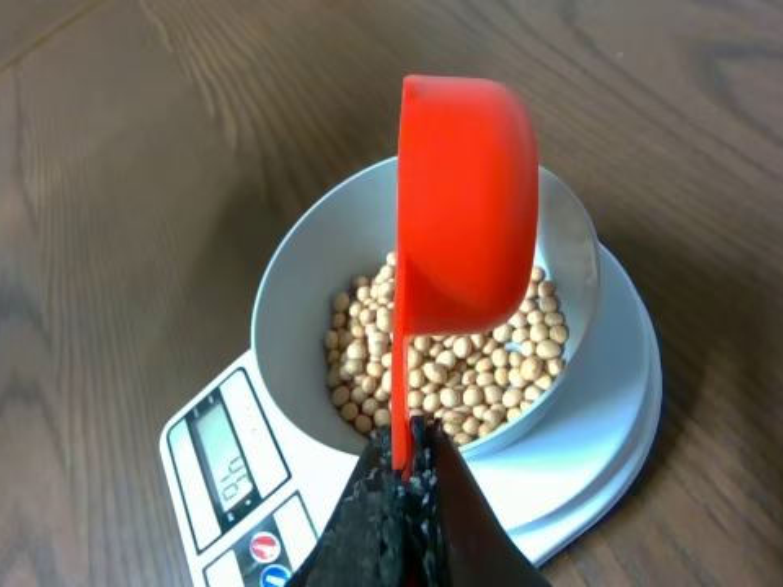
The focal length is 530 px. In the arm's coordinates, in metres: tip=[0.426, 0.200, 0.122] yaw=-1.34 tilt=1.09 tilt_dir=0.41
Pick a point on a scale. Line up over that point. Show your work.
Scale: pixel (255, 475)
Spot straight below the gripper: (507, 582)
Offset right in the image ≈ -0.103 m
Offset up in the image ≈ 0.043 m
Image right, in the arm's axes = (cos(yaw), sin(yaw)) = (cos(-1.34), sin(-1.34)) = (0.229, -0.973)
Image up, in the arm's axes = (-sin(yaw), cos(yaw)) = (0.973, 0.229)
Move = offset right × image right + offset up × image up = -0.103 × (0.229, -0.973) + 0.043 × (0.973, 0.229) = (0.018, 0.110) m
Target = tip + move = (0.426, 0.200) + (0.018, 0.110) = (0.444, 0.310) m
Distance to move = √(0.018² + 0.110²) = 0.111 m
Already lined up (within 0.02 m)? 0.111 ≥ 0.02, so no
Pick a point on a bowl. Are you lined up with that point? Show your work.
Bowl: pixel (338, 243)
Spot straight below the gripper: (507, 582)
Offset right in the image ≈ -0.044 m
Offset up in the image ≈ 0.116 m
Image right, in the arm's axes = (cos(yaw), sin(yaw)) = (cos(-1.34), sin(-1.34)) = (0.229, -0.973)
Image up, in the arm's axes = (-sin(yaw), cos(yaw)) = (0.973, 0.229)
Move = offset right × image right + offset up × image up = -0.044 × (0.229, -0.973) + 0.116 × (0.973, 0.229) = (0.103, 0.069) m
Target = tip + move = (0.426, 0.200) + (0.103, 0.069) = (0.529, 0.269) m
Distance to move = √(0.103² + 0.069²) = 0.124 m
Lined up (within 0.02 m)? 0.124 ≥ 0.02, so no
